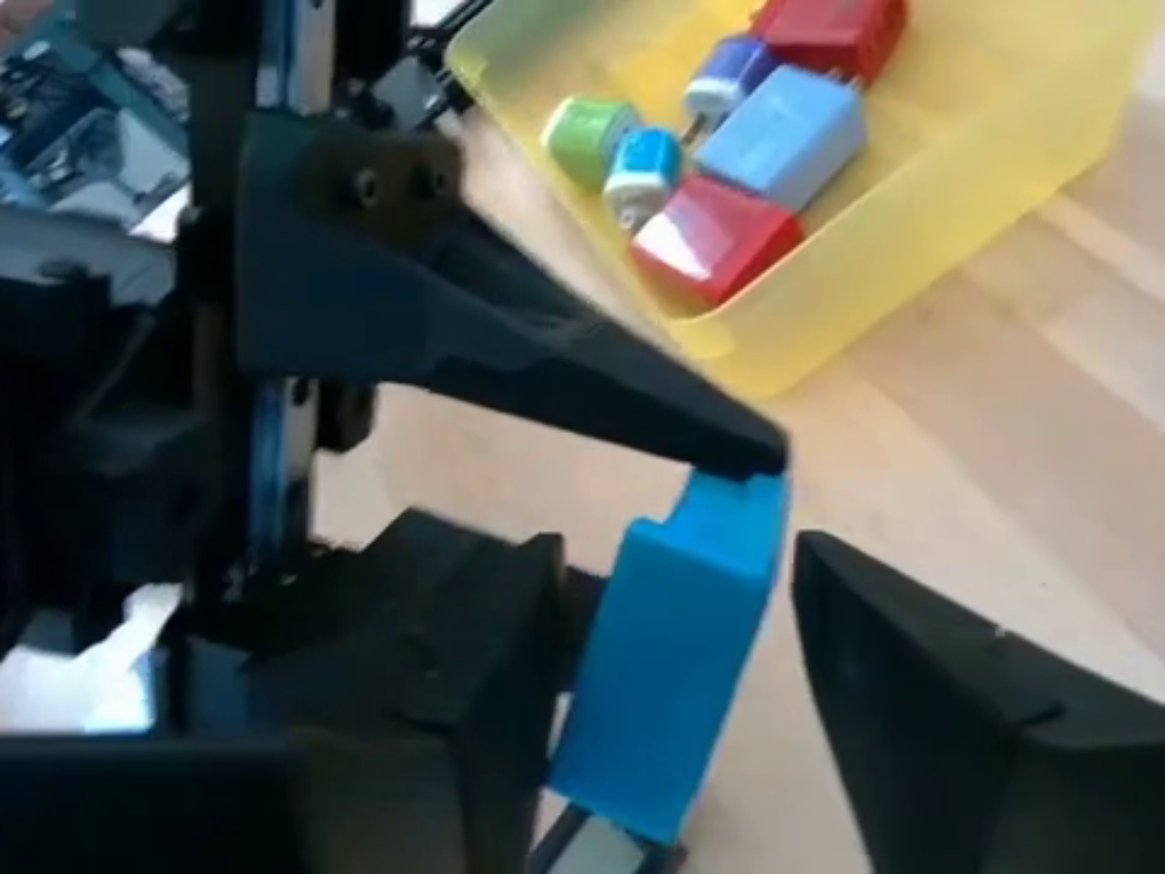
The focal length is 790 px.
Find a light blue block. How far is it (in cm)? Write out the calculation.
Location: (782, 144)
Edge pixels: (743, 186), (842, 82)
Span in the image = √((842 − 743)² + (186 − 82)²) = 144 px
Physical span ≈ 5.7 cm
Depth = focal length × physical span ÷ span in the image = 790 × 5.7 ÷ 144 = 31.3 cm
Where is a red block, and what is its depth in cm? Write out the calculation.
Location: (719, 234)
Edge pixels: (674, 287), (753, 198)
Span in the image = √((753 − 674)² + (287 − 198)²) = 119 px
Physical span ≈ 4.6 cm
Depth = focal length × physical span ÷ span in the image = 790 × 4.6 ÷ 119 = 30.5 cm
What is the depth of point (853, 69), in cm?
33.0
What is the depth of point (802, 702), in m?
0.24
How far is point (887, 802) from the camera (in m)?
0.08
